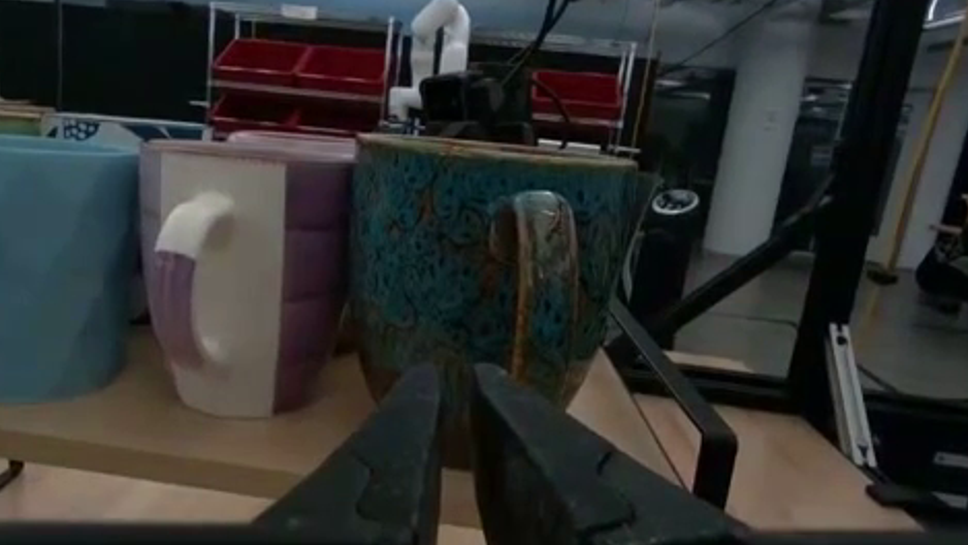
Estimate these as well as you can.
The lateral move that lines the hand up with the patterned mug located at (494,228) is 1.5cm to the right.
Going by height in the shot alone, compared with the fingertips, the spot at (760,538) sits lower.
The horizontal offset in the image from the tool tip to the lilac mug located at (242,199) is 6.6cm to the left.
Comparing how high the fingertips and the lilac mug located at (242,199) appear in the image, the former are lower.
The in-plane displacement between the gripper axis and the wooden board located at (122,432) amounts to 11.3cm to the left and 7.8cm down.
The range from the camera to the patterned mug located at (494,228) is 19.1cm.
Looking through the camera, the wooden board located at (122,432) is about 24.2cm away.
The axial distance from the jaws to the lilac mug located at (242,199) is 12.6cm.
